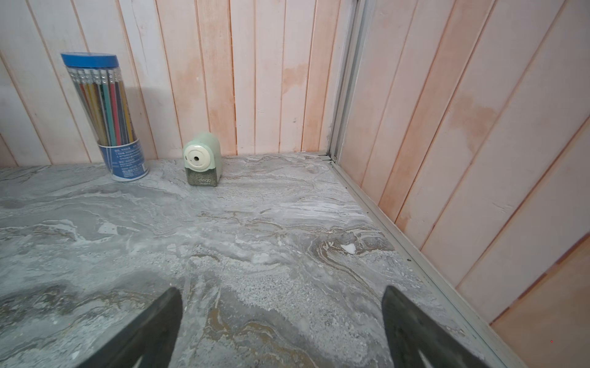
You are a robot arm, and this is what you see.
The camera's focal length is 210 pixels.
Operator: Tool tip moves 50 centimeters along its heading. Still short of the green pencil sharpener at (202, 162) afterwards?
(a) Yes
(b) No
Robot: b
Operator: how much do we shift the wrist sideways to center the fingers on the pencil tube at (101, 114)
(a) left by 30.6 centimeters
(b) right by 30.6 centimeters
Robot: a
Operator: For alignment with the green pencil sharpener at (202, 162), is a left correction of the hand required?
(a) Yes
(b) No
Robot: a
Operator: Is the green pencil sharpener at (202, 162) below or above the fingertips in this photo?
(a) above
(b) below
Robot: a
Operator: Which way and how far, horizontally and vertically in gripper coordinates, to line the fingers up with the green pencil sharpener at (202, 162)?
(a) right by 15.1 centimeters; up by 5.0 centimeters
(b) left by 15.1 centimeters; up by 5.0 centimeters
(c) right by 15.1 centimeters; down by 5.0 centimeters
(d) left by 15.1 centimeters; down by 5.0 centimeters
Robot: d
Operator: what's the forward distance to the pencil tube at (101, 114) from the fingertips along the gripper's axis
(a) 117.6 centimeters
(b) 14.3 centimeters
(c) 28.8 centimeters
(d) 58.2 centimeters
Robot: c
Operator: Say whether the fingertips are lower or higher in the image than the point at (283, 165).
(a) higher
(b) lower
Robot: b
